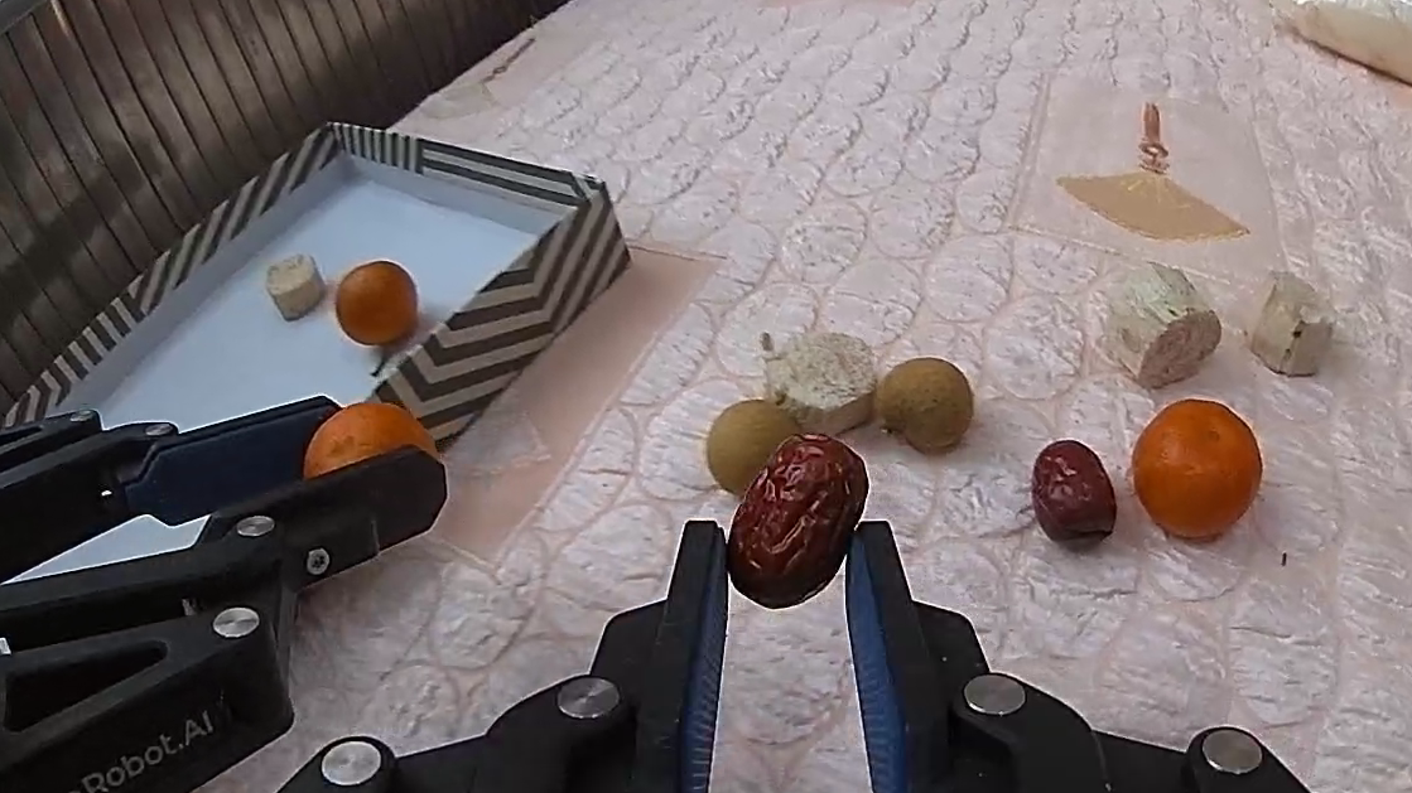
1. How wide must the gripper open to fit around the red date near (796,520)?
1.8 cm
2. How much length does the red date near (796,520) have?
2.8 cm
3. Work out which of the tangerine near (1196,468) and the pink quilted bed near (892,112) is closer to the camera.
the tangerine
